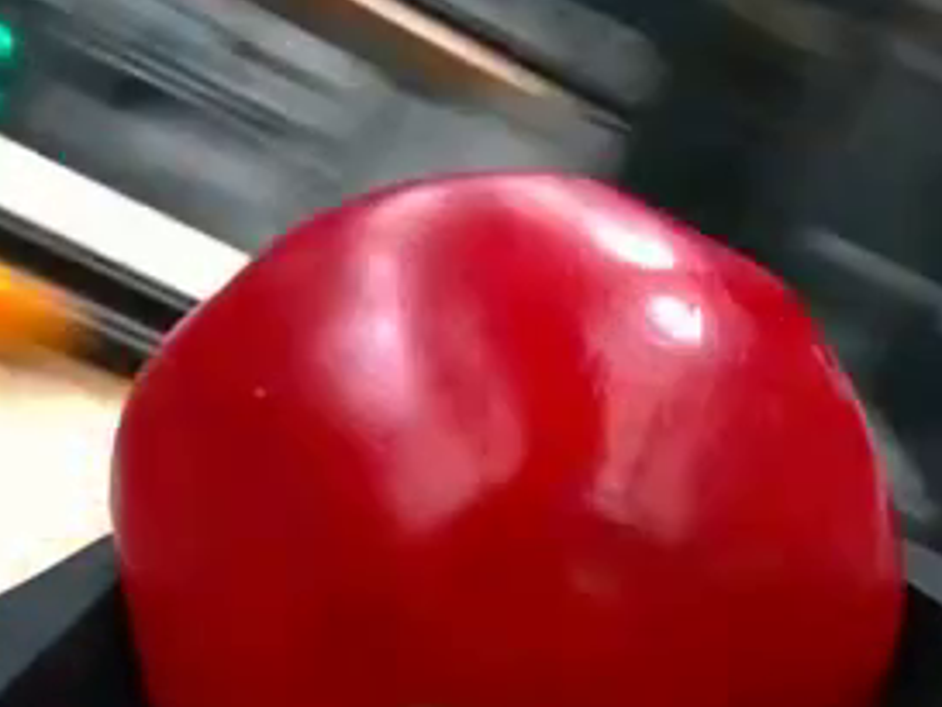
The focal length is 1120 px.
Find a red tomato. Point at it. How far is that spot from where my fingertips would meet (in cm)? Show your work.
Where the fingertips would meet: pixel (507, 591), depth ≈ 11.0 cm
Red tomato: pixel (508, 532), depth ≈ 7.6 cm
Forward = object depth - fingertip depth = 7.6 - 11.0 = -3.4 cm
Right of the fingertips ≈ -0.3 cm
Down from the fingertips ≈ -1.0 cm
Straight-line distance = √(forward² + right² + down²) = √((-3.4)² + (-0.3)² + (-1.0)²) = 3.6 cm
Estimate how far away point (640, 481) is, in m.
0.077
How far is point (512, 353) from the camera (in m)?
0.079
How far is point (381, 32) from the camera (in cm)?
147.0
